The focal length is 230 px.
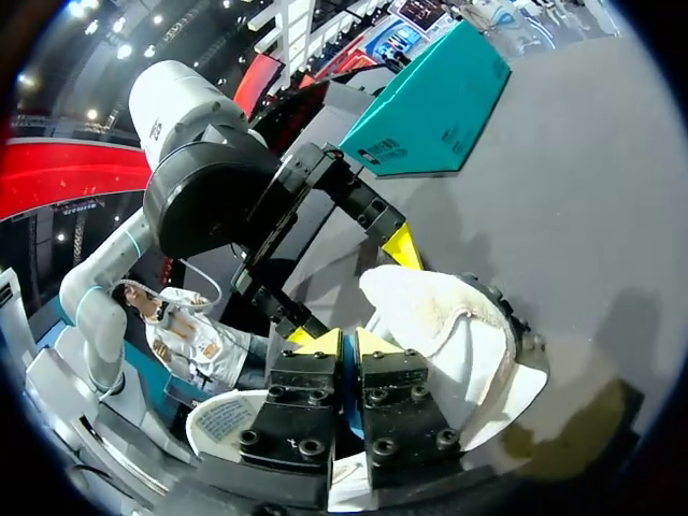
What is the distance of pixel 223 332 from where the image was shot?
43.80 inches

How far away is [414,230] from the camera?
313 millimetres

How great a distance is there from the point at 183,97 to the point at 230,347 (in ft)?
4.246

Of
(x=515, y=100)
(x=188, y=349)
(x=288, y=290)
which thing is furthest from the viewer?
(x=188, y=349)

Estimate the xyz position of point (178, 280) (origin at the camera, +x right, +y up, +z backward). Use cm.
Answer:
(-225.8, -42.5, -239.8)

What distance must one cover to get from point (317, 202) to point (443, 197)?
2.307 metres

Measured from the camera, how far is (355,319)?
315 millimetres

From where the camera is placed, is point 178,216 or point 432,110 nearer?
point 178,216

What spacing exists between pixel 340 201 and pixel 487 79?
0.377 meters

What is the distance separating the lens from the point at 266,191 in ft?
0.447

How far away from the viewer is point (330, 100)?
69.6 centimetres

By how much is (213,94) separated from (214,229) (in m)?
0.125

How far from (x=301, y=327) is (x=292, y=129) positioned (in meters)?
2.709

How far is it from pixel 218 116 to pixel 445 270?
0.254 metres

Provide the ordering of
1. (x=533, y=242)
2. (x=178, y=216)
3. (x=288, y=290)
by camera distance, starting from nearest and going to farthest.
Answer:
(x=178, y=216) → (x=533, y=242) → (x=288, y=290)

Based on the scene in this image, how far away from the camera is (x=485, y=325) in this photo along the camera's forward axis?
3.03 inches

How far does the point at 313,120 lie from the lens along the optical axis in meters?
2.212

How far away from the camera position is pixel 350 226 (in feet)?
1.921

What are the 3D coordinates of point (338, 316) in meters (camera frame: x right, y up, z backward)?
(-0.018, -0.113, -0.366)

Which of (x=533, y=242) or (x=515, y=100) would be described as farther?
(x=515, y=100)

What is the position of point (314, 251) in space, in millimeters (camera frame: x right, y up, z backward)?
(-120, -10, -784)

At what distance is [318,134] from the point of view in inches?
89.53
